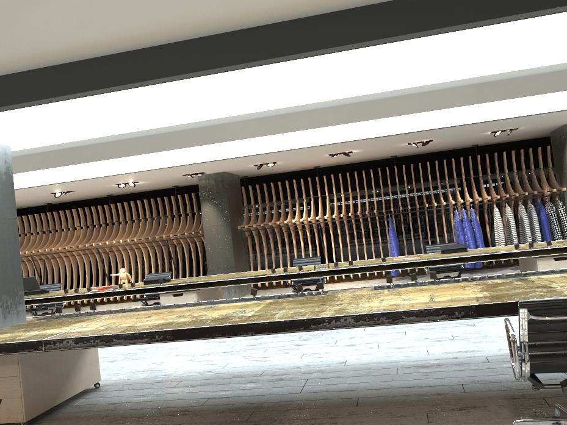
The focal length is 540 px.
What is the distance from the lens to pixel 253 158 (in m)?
10.4

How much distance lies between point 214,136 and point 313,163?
575 centimetres

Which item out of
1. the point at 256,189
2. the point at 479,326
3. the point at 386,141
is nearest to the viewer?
the point at 479,326

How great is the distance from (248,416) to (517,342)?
284 centimetres

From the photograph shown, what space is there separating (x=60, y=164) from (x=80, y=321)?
2.93m

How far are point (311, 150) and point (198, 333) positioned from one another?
6655 millimetres

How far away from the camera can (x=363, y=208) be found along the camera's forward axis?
19.3 meters

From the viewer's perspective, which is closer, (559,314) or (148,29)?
(559,314)

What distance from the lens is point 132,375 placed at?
5.86m

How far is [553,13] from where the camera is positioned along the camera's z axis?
339 cm

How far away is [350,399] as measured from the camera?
4232 mm

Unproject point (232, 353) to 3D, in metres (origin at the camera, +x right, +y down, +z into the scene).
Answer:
(-0.59, 1.64, 6.32)

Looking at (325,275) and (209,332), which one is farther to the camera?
(325,275)

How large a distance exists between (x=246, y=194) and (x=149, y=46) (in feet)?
52.4

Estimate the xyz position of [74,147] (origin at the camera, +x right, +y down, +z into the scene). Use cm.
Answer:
(-277, -86, 718)

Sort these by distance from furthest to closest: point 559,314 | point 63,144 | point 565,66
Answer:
point 63,144
point 565,66
point 559,314

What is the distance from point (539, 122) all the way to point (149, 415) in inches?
336

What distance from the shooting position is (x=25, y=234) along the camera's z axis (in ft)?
88.6

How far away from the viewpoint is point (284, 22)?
366 centimetres

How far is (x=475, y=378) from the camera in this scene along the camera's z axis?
438cm

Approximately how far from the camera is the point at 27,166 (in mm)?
7326

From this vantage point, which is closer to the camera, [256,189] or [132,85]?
[132,85]

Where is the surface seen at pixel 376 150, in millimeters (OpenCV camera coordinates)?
(1957, -1292, 11290)
